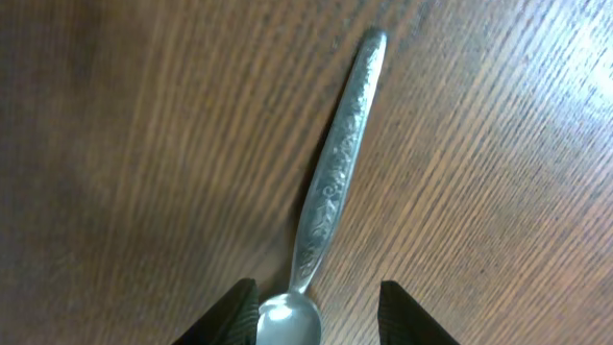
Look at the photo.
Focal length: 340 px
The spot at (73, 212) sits 0.119 metres from the camera.
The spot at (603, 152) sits 0.103 metres from the camera.
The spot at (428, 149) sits 0.105 metres from the camera.
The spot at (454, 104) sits 0.100 metres from the camera.
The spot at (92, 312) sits 0.134 metres from the camera.
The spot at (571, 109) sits 0.099 metres from the camera.
